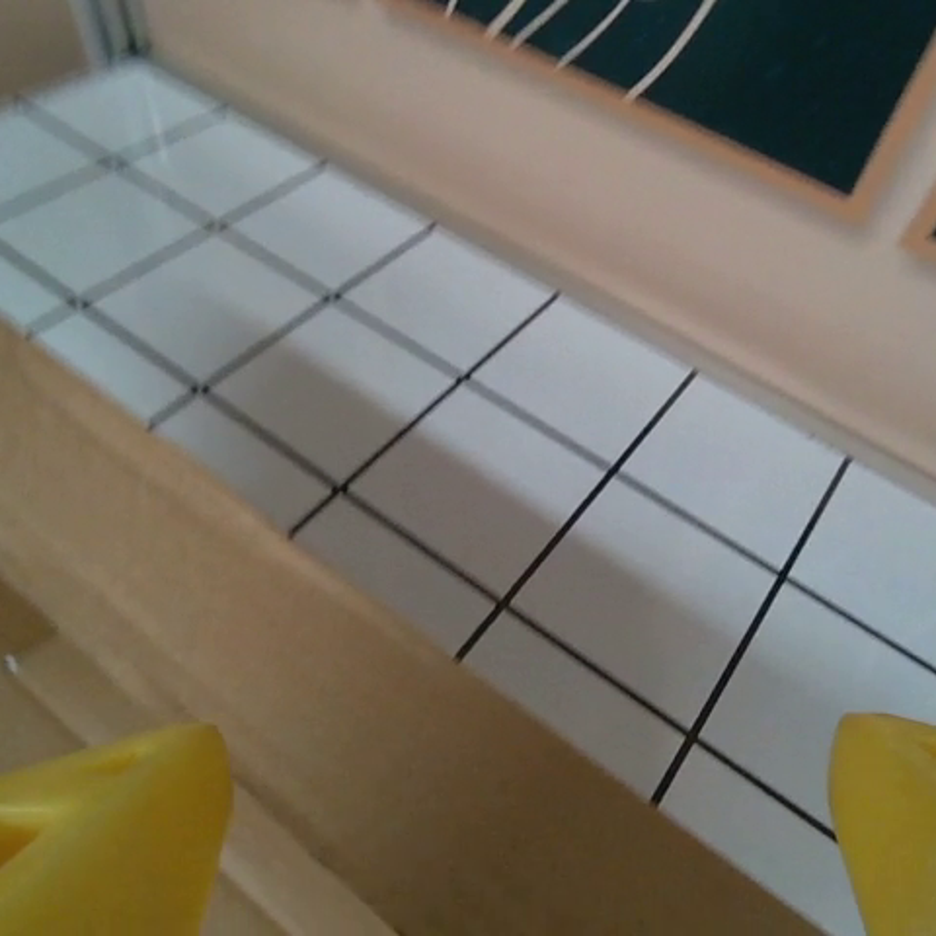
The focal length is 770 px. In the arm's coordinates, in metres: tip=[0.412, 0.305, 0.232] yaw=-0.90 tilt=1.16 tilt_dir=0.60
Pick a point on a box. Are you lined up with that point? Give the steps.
Box: at (408, 804)
Going straight down, the gripper lands at: (478, 870)
Gap right in the image ≈ -0.014 m
Gap up in the image ≈ 0.011 m
Image right, in the arm's axes = (cos(yaw), sin(yaw)) = (cos(-0.90), sin(-0.90)) = (0.622, -0.783)
Image up, in the arm's axes = (-sin(yaw), cos(yaw)) = (0.783, 0.622)
Move = gap right × image right + gap up × image up = -0.014 × (0.622, -0.783) + 0.011 × (0.783, 0.622) = (0.000, 0.018) m
Goal = tip + move = (0.412, 0.305) + (0.000, 0.018) = (0.412, 0.323) m
Distance to move = √(0.000² + 0.018²) = 0.018 m
Lined up (within 0.02 m)? 0.018 < 0.02, so yes
